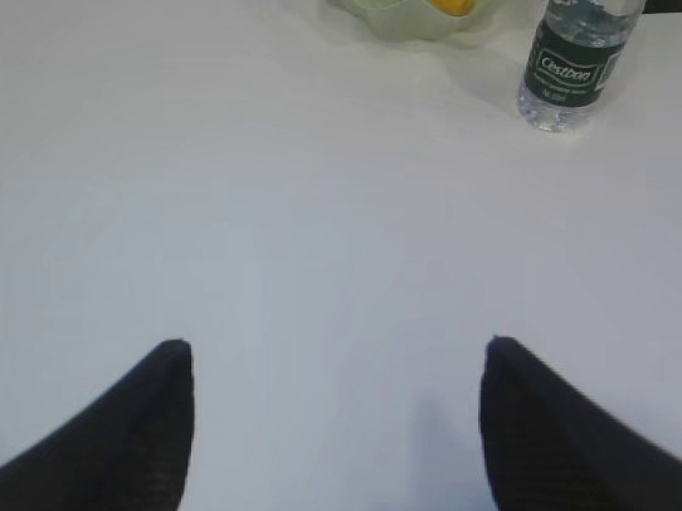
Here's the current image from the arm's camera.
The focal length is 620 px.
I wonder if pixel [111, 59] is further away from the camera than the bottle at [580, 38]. Yes.
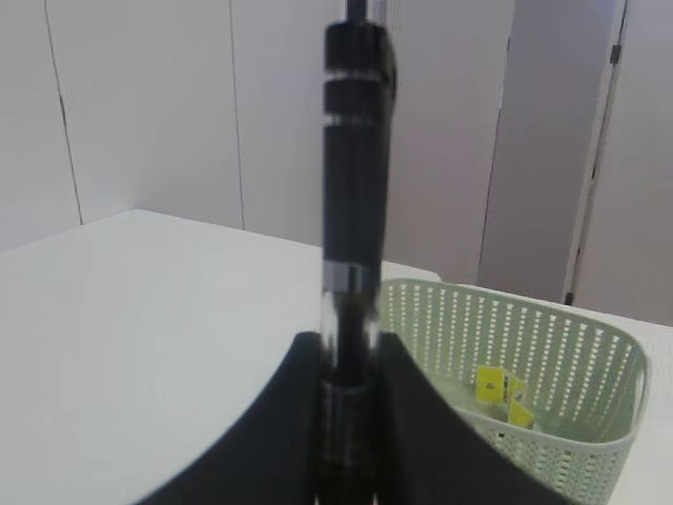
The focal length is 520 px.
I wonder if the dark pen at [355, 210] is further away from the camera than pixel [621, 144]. No.
